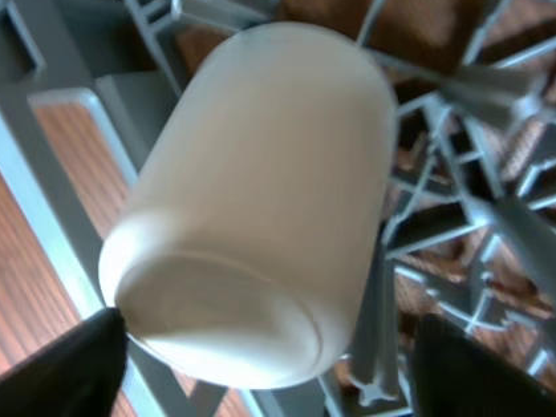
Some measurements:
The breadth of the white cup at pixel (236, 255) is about 6.0 cm.
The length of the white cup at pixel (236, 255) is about 10.0 cm.
